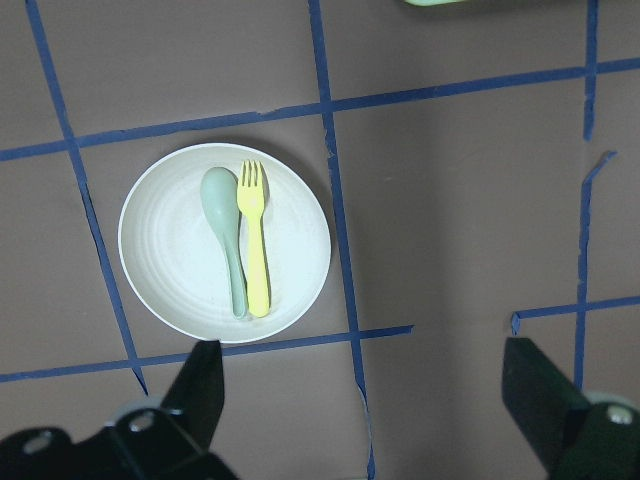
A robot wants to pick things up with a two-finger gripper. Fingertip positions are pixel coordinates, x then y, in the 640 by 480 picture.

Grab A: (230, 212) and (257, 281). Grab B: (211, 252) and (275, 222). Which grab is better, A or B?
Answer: B

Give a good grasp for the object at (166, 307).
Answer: [[208, 255], [281, 236]]

